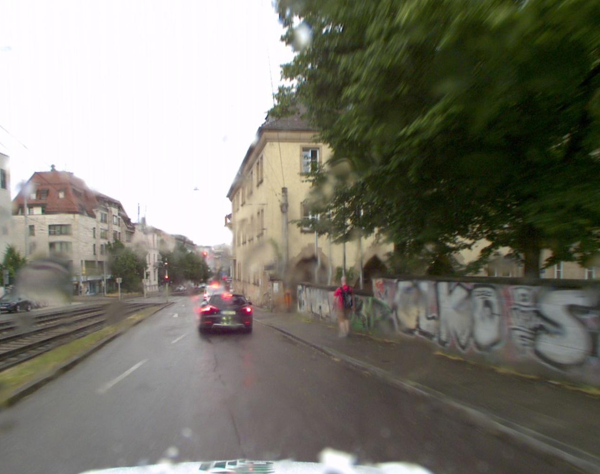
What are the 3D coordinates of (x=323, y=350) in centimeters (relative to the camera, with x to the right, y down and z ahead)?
(54, 285, 1145)

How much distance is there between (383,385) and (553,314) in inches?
105

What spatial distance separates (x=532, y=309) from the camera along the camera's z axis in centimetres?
760

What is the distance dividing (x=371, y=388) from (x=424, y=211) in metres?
4.56

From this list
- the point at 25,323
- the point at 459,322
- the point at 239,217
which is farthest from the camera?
the point at 239,217

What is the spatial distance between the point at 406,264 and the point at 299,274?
21752mm

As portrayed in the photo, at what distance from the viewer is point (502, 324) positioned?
324 inches

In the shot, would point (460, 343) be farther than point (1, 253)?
No

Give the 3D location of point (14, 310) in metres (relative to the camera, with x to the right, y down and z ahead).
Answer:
(-22.79, 5.63, 32.57)

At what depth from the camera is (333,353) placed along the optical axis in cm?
1088

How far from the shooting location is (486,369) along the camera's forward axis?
327 inches

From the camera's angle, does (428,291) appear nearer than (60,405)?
No

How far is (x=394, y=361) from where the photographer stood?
9.77 m

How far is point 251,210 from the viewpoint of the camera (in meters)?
39.9

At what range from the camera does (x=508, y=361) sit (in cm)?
803

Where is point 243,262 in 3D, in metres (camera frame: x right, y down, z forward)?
(-6.16, 2.69, 46.61)

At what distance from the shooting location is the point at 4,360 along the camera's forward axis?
9079mm

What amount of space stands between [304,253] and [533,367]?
24.4m

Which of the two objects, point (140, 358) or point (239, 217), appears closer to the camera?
point (140, 358)

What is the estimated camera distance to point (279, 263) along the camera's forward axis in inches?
1228

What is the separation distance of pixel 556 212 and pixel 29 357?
442 inches

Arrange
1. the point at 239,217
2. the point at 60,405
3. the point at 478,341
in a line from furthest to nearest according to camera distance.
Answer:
1. the point at 239,217
2. the point at 478,341
3. the point at 60,405

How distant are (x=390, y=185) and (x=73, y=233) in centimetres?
7727
